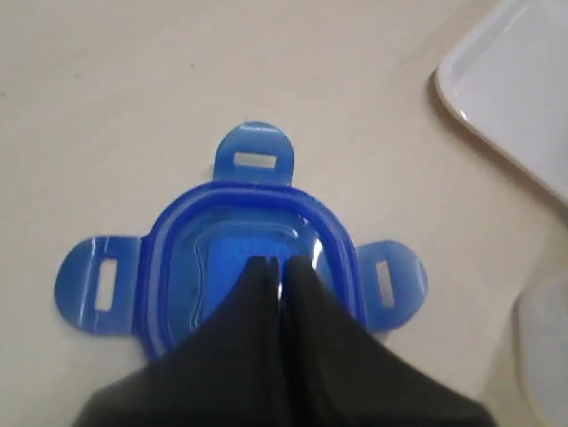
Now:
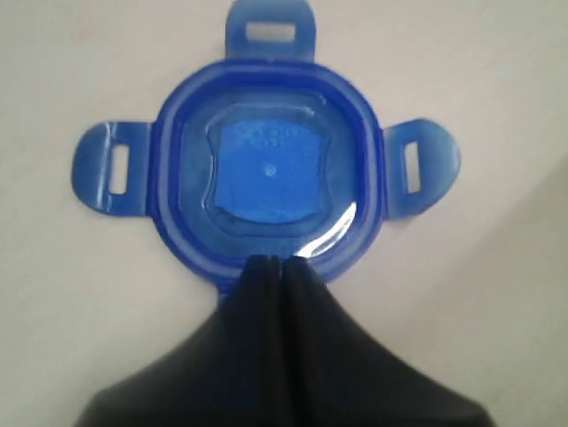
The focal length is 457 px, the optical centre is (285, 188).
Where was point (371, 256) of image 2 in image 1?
out of view
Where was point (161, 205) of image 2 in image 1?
moved
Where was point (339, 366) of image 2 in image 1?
on the gripper
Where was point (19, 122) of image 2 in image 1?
out of view
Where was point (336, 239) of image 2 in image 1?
out of view
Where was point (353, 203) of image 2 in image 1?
out of view
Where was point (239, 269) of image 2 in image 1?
out of view
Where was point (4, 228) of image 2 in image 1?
out of view
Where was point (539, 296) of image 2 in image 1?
out of view
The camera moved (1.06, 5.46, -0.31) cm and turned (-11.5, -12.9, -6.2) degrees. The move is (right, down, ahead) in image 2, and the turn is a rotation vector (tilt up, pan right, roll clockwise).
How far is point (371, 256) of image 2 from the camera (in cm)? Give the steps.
In image 1: out of view, so can't triangulate
Depth by eye ≈ 15.9 cm
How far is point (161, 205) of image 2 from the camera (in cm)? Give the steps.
In image 1: it moved, so can't triangulate
Depth by eye ≈ 15.5 cm
